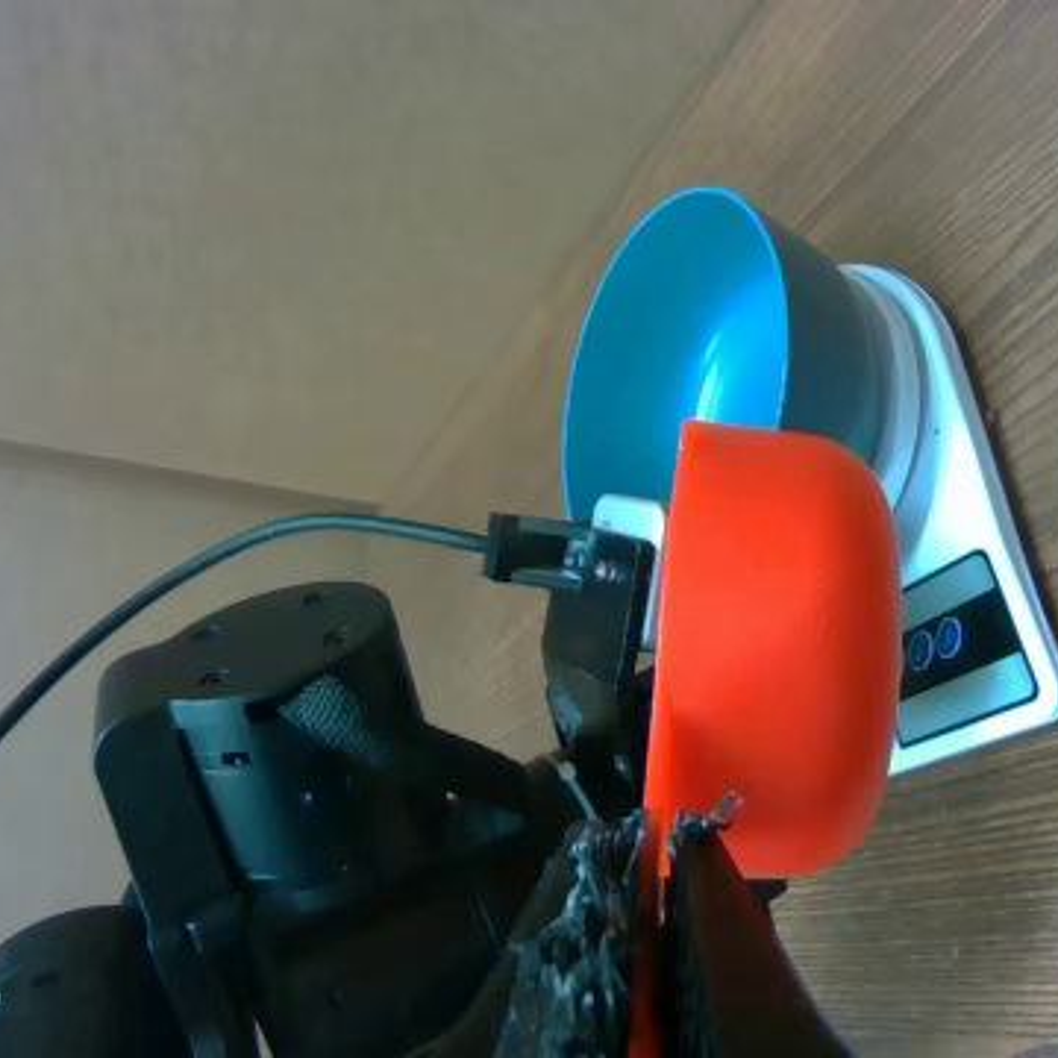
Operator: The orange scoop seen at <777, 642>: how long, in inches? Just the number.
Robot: 2.1
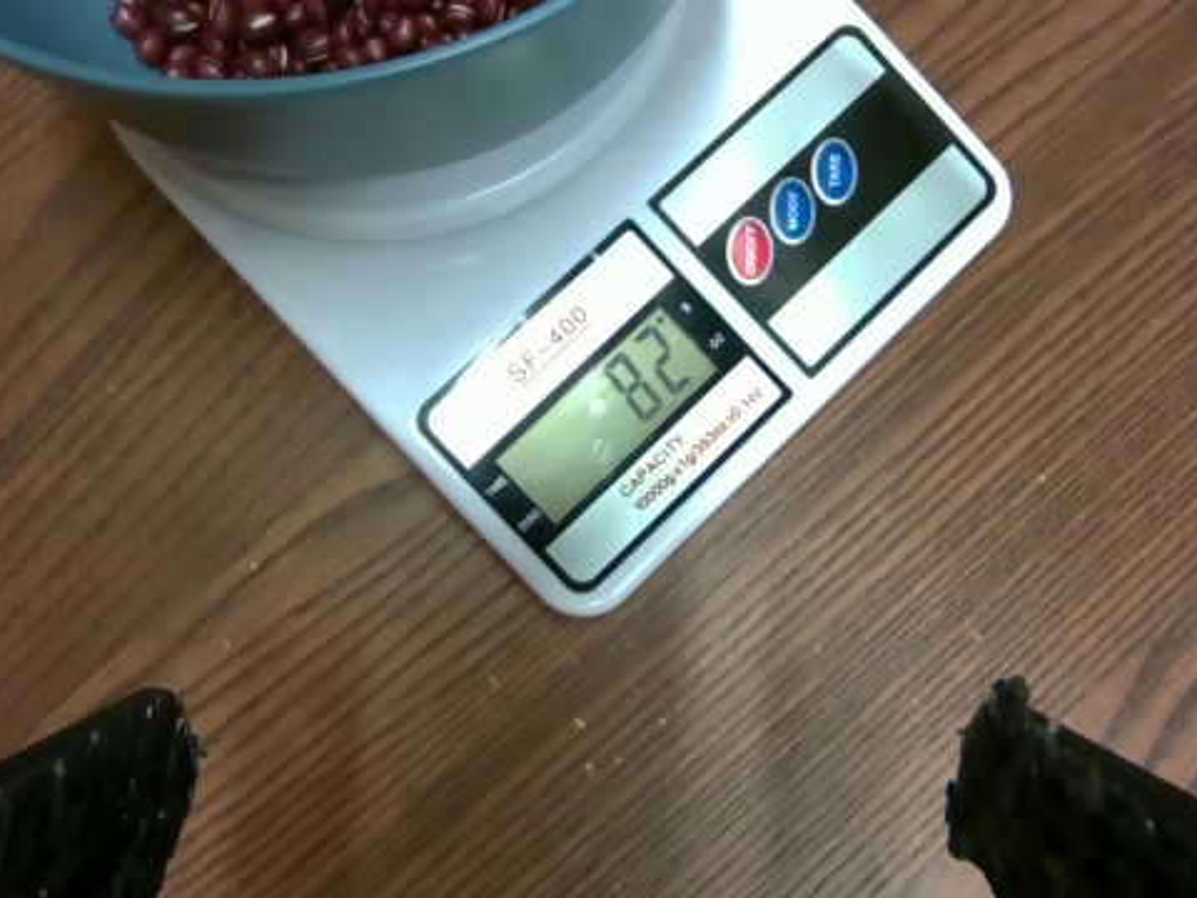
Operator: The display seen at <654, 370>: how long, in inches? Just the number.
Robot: 2.0
